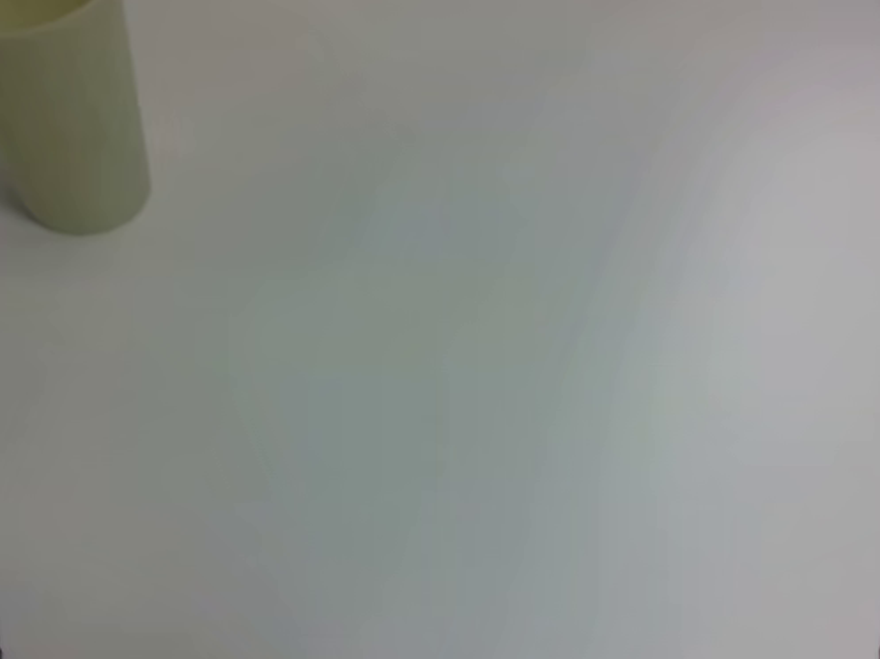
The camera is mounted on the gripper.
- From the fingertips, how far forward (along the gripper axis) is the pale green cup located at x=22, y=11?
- Around 0.356 m
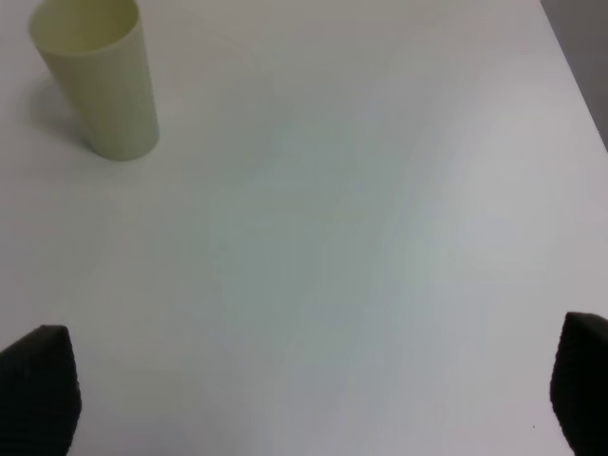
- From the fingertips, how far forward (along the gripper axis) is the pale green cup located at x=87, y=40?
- Around 0.355 m
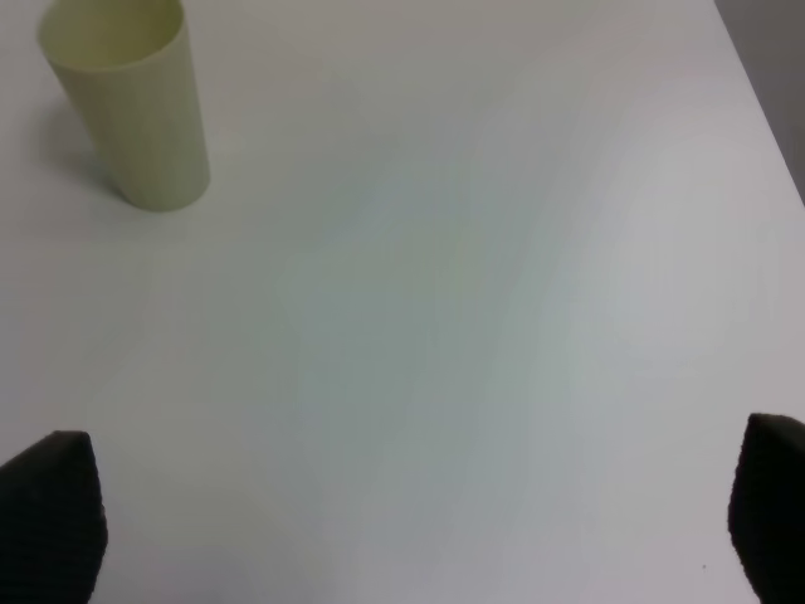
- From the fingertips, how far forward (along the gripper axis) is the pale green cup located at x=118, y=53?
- Around 0.356 m
